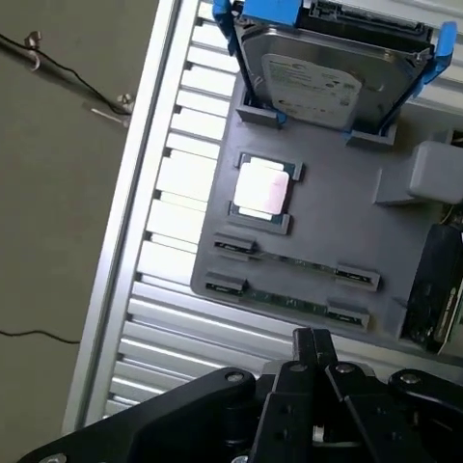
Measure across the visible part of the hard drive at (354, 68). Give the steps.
True span ≈ 10.9 cm
Edge pixels: (230, 47), (428, 82)
Span in the image = √((428 − 230)² + (82 − 47)²) = 201 px
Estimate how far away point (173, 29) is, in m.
0.345
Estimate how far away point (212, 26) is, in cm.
34.5
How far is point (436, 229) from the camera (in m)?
0.295
